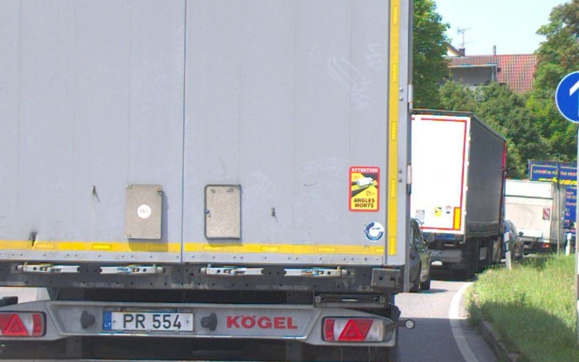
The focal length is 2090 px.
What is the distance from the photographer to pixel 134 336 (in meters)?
11.8

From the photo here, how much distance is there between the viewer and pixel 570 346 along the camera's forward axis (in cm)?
1909

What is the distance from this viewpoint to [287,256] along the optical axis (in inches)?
454

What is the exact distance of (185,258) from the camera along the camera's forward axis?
1160cm

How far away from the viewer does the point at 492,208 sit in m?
51.5

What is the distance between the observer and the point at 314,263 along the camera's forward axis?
11.7m

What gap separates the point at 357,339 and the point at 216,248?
94 cm

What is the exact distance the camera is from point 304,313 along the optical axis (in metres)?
14.7

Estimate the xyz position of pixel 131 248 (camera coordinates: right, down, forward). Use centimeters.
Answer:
(-88, 37, 1158)

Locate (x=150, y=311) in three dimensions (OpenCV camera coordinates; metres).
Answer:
(-0.95, 0.89, 14.21)

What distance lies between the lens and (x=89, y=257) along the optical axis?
1159 centimetres

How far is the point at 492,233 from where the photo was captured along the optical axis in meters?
52.7

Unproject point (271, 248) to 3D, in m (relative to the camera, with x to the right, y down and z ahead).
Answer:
(-0.10, 0.38, 11.71)
